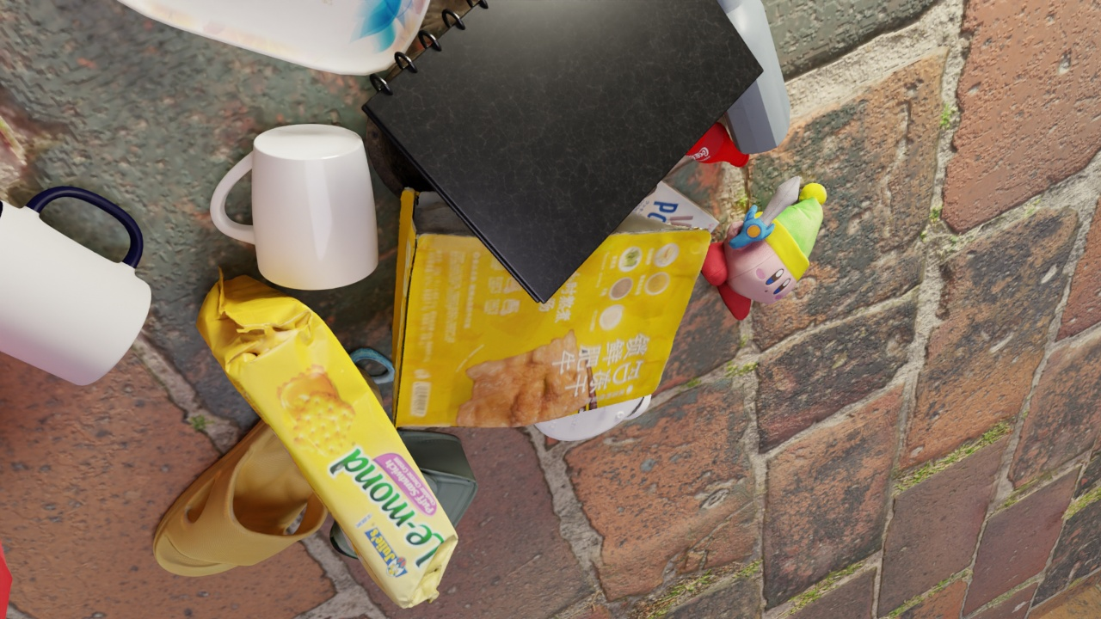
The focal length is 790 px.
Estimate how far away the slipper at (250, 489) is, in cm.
67.3
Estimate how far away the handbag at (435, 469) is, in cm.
75.2
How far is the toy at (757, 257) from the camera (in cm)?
74.3
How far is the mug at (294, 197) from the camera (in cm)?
52.8
